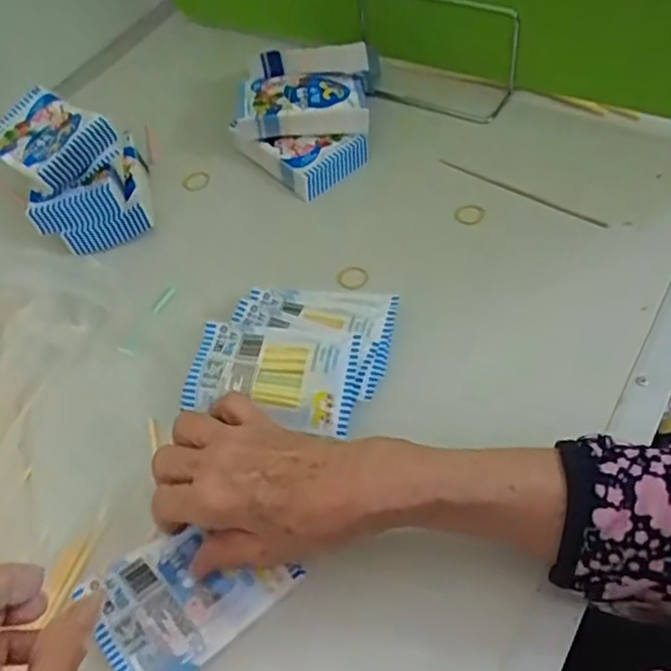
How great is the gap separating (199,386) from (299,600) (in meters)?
0.142

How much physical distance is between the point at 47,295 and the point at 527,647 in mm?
349

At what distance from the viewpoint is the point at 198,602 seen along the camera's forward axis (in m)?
0.368

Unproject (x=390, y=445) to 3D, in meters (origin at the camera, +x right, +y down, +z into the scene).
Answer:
(0.027, 0.055, 0.337)

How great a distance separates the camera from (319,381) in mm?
410

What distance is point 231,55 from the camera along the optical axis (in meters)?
0.729

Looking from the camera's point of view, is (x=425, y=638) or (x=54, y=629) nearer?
(x=54, y=629)

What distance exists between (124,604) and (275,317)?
7.64 inches

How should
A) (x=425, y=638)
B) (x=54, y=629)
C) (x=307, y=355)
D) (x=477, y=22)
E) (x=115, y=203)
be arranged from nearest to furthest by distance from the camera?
(x=54, y=629)
(x=425, y=638)
(x=307, y=355)
(x=115, y=203)
(x=477, y=22)

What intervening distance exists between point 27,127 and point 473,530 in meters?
0.451

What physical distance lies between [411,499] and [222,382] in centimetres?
15.6

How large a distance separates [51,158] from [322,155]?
0.204 meters

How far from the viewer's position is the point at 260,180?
0.566 meters

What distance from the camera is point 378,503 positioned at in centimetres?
31.4

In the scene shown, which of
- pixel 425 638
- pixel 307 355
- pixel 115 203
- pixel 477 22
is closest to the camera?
pixel 425 638

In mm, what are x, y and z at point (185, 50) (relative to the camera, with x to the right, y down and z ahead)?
(-170, -324, 766)

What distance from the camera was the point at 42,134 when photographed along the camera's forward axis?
52.3 cm

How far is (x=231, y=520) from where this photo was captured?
33.1 cm

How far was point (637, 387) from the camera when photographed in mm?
410

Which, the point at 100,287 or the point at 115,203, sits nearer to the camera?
the point at 100,287

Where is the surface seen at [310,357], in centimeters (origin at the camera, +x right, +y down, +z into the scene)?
(-1.5, 1.4, 41.8)

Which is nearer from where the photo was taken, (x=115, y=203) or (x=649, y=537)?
(x=649, y=537)

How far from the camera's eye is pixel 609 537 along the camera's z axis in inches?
12.32
